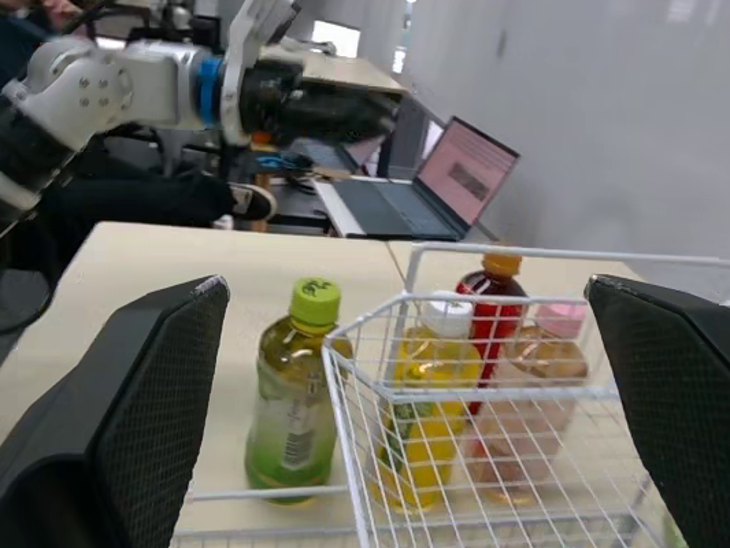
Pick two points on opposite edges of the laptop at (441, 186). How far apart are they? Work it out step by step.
True span ≈ 33.2 cm
Edges: (363, 229), (509, 149)
Span in pixels = √((509 − 363)² + (229 − 149)²) = 166 px
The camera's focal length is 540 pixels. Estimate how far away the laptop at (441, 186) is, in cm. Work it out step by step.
Depth = focal length × true span ÷ span in pixels = 540 × 33.2 ÷ 166 = 108.0 cm
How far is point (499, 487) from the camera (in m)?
0.375
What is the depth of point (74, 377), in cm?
6.4
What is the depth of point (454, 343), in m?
0.326
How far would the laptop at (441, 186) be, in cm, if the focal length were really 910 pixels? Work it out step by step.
Depth = focal length × true span ÷ span in pixels = 910 × 33.2 ÷ 166 = 182.0 cm
